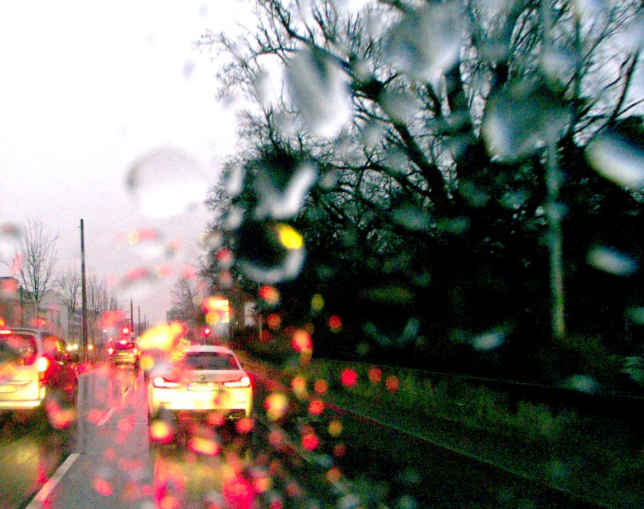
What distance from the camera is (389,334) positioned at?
18582 millimetres

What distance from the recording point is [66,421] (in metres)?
9.48

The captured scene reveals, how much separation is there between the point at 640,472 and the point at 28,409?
8.45 m

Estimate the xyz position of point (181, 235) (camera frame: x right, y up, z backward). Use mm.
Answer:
(-13723, 1972, -57594)

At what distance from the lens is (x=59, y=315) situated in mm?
9743

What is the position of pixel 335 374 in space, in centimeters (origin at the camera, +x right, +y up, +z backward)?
(28, -332, -1738)

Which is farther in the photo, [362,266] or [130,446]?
[362,266]

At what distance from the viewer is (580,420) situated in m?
7.68

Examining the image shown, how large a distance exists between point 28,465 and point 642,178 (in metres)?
11.6

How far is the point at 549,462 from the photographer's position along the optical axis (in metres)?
7.98

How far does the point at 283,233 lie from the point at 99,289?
2103cm

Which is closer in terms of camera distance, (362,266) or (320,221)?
(362,266)

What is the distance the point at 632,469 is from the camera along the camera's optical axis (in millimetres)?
6915

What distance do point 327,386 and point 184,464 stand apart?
364 inches

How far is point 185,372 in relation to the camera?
949cm

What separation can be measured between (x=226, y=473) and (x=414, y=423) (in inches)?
171

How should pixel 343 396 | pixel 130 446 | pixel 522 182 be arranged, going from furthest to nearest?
pixel 343 396, pixel 522 182, pixel 130 446

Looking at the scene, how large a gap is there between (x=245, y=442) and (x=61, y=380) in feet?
11.2

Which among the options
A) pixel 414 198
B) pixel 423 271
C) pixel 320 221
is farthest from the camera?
pixel 320 221

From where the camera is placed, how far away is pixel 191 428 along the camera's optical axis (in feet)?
30.6

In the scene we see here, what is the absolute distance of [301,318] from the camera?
1155 inches

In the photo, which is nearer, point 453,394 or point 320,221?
point 453,394

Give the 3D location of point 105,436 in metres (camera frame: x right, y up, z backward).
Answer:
(-3.49, -2.89, -9.04)
